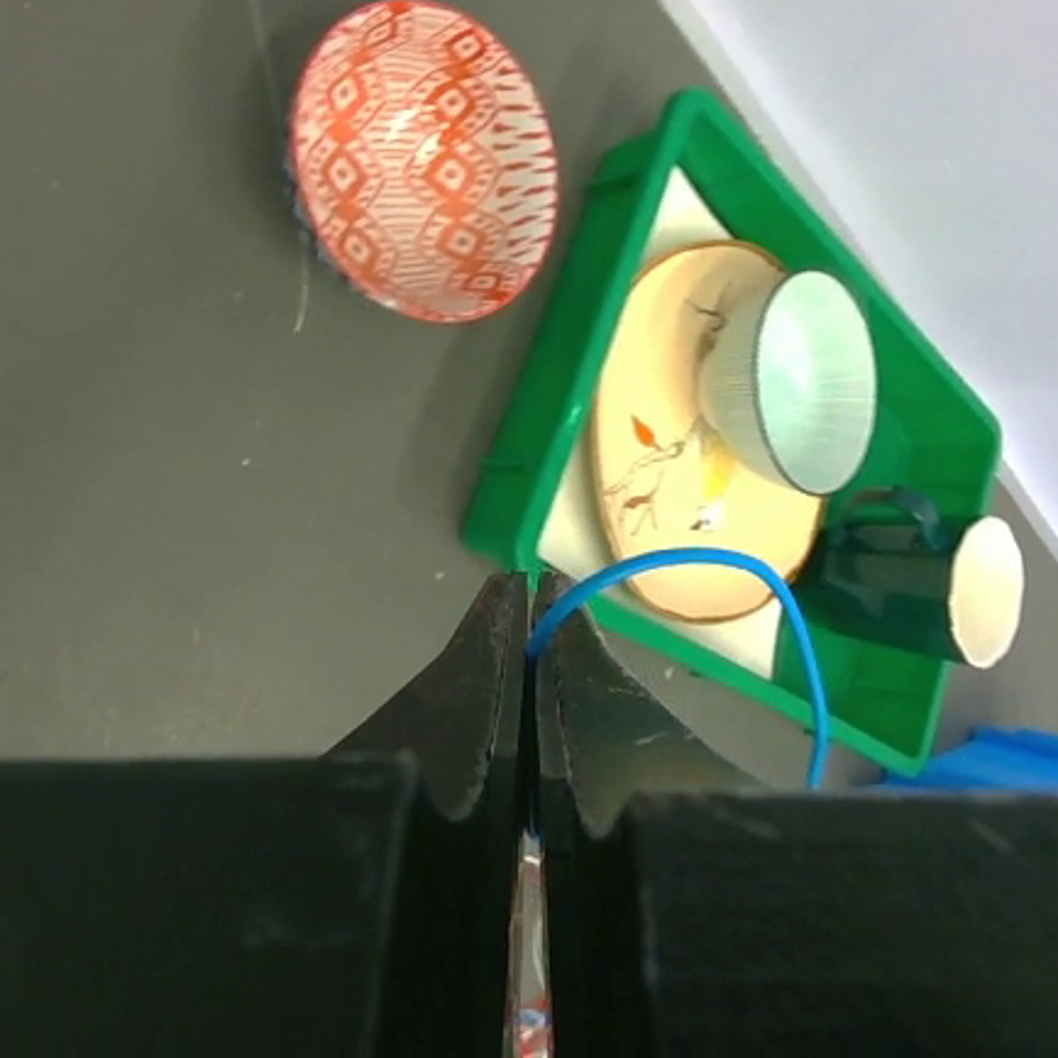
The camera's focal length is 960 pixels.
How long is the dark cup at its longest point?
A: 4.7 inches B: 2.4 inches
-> A
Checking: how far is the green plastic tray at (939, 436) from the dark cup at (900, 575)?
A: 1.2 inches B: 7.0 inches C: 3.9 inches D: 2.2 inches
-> B
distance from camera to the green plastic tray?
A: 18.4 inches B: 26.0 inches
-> B
